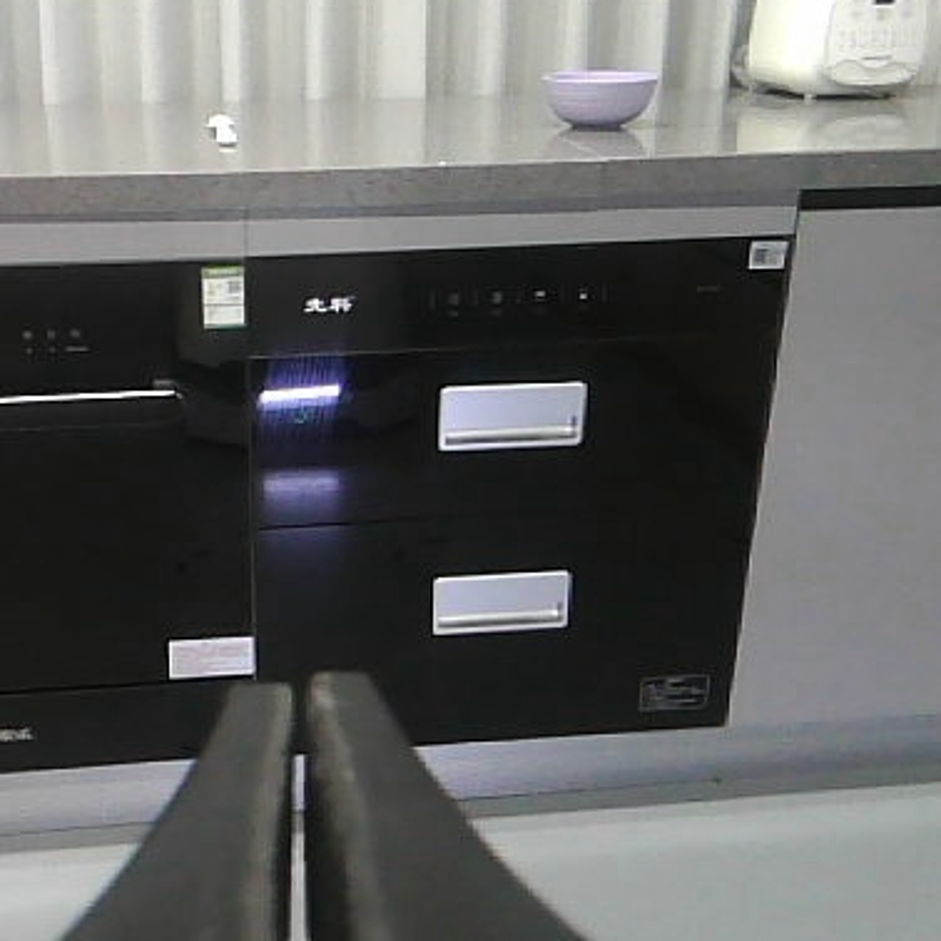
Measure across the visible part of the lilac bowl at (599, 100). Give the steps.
Actual size ≈ 11.6 cm
Endpoints: (548, 100), (650, 100)
Apparent size = 650 - 548 = 102 px
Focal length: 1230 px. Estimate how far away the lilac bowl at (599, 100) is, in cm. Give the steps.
Distance from the camera = focal length × actual size / apparent size = 1230 × 11.6 / 102 = 139.9 cm
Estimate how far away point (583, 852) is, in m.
1.50
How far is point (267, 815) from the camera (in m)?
0.09
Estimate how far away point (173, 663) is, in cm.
145.0
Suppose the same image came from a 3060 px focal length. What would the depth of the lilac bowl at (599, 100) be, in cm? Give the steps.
Distance from the camera = focal length × actual size / apparent size = 3060 × 11.6 / 102 = 348.0 cm
